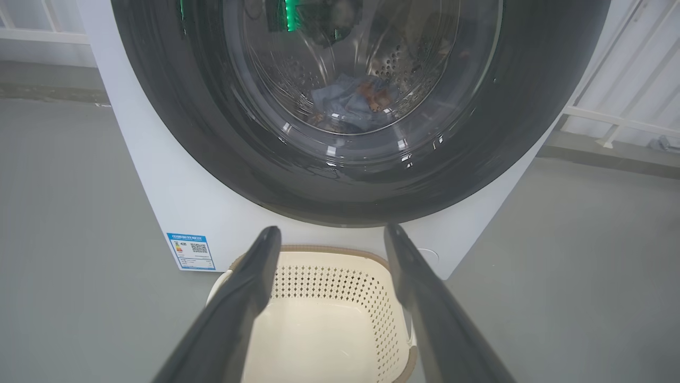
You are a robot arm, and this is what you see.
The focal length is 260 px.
- What is the distance between the camera and the point at (442, 115) (cm)?
- From the viewpoint of this photo, the point at (442, 115) is 33.6 centimeters away.
- What is the depth value of the point at (219, 265) (cm)?
- The z-distance from the camera to the point at (219, 265) is 45.2 centimeters.
- Less than 20 centimeters from the camera: is that where the point at (165, 166) is?
- no
- I need to know: is the point at (271, 105) over 14 centimeters from the camera?
- yes
- Need depth of the point at (394, 140) from the camera. I need it in cm.
- The estimated depth of the point at (394, 140) from the camera is 36.8 centimeters.
